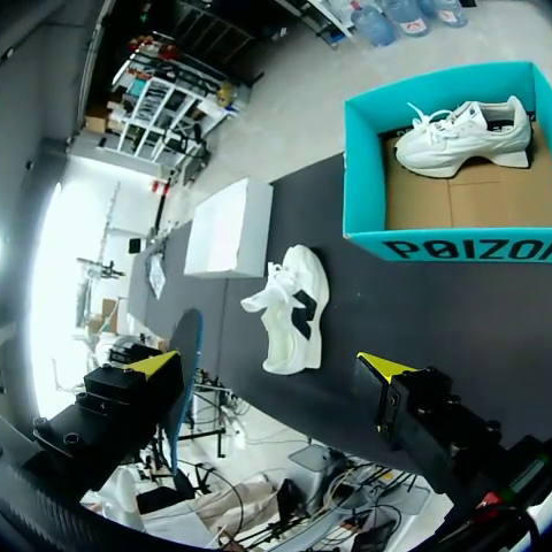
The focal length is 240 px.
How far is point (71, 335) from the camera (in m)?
1.159
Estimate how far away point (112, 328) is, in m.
3.589
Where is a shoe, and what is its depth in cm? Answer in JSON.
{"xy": [288, 308], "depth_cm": 48.4}
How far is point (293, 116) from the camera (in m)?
2.006
